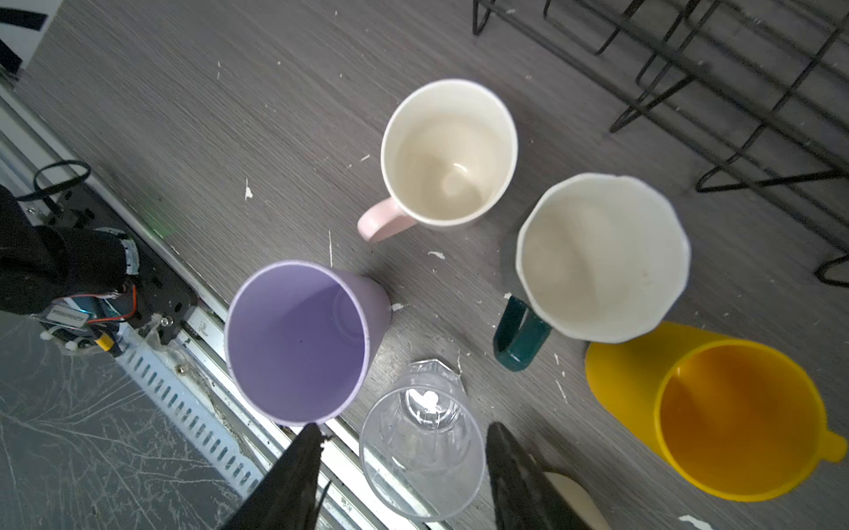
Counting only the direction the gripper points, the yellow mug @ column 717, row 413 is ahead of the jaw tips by 8 centimeters.
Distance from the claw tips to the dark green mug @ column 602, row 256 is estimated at 19 centimeters.
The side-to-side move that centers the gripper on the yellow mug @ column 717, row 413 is 22 centimeters to the right.
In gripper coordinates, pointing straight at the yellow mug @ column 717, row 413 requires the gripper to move down.
